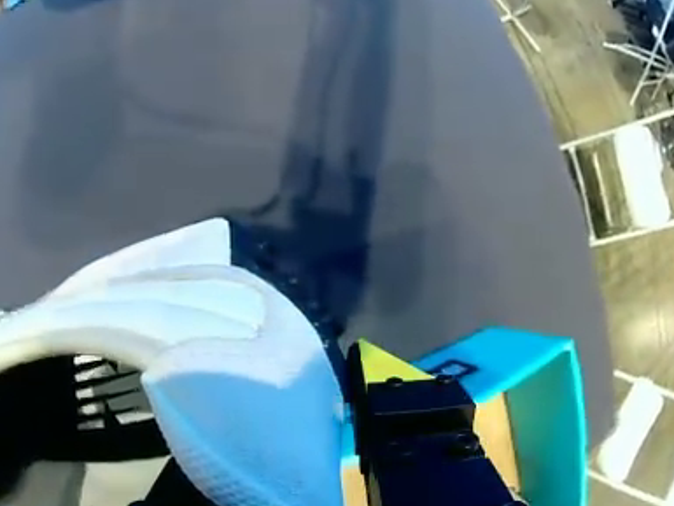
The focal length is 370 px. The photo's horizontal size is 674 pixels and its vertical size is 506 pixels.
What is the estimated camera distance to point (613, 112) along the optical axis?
1.60 m

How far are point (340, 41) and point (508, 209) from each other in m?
0.31

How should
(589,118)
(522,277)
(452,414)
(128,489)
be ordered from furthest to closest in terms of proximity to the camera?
(589,118)
(522,277)
(128,489)
(452,414)

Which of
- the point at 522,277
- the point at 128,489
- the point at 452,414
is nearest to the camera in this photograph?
the point at 452,414

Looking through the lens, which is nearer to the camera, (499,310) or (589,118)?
(499,310)

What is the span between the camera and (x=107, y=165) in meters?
0.35

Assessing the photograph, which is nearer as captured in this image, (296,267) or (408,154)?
(296,267)

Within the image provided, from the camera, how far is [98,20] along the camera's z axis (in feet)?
1.14

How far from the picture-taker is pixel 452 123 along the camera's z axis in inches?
17.31

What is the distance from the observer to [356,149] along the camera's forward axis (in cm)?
40.9

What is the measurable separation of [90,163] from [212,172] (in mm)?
151

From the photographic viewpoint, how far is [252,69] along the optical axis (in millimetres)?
390

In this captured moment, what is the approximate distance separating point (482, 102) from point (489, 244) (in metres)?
0.20

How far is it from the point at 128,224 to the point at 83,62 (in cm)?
23.1

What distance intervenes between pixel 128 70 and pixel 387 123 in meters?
0.33

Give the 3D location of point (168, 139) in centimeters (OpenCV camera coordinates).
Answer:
(-18.7, -12.1, 36.5)

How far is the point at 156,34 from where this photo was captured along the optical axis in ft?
1.20

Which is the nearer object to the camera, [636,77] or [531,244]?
[531,244]

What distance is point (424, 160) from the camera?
16.79 inches

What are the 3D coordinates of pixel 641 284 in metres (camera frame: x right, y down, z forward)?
(1.699, 0.250, 1.554)

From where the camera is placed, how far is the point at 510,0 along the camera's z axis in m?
1.50

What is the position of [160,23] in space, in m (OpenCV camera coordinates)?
(-0.229, -0.286, 0.367)

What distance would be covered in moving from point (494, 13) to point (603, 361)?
1.987ft
